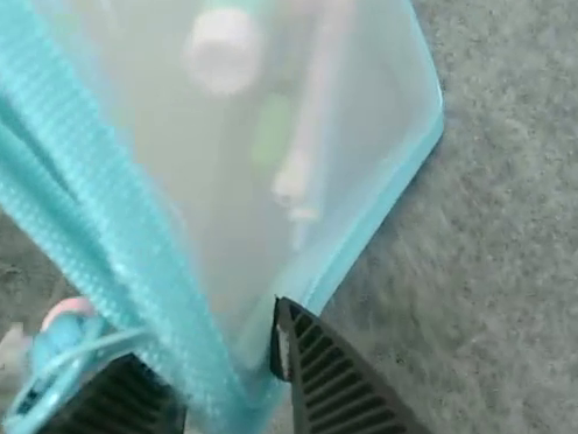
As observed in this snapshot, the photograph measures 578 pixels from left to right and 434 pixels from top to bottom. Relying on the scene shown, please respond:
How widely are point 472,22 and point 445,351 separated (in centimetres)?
15.7

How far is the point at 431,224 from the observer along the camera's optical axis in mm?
239

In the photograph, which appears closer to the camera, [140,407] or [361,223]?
[140,407]

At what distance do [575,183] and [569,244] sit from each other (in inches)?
1.16

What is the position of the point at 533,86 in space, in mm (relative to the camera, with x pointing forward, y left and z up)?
(263, -117, 62)

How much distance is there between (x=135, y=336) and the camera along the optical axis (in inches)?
4.13

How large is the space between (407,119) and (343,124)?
0.039m

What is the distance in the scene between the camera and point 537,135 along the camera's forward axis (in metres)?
0.258

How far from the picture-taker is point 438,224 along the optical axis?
0.786 ft

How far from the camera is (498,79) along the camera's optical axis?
26.1 centimetres

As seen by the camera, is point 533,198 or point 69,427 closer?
point 69,427

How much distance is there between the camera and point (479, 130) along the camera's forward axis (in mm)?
253

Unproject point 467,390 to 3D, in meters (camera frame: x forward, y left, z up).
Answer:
(0.225, -0.075, -0.073)

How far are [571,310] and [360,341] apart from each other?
0.319ft

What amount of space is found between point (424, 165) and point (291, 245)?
0.298 ft

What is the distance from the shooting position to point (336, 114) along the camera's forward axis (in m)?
0.203

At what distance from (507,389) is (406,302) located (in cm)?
5.5

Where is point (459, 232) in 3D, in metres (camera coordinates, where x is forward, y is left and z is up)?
(0.240, -0.076, -0.007)

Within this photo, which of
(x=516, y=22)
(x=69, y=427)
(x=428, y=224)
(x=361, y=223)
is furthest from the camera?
(x=516, y=22)

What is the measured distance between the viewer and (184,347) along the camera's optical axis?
0.112m

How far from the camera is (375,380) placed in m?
0.103

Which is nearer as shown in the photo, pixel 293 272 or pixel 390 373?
pixel 293 272

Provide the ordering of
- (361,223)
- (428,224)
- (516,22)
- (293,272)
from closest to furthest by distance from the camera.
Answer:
(293,272)
(361,223)
(428,224)
(516,22)
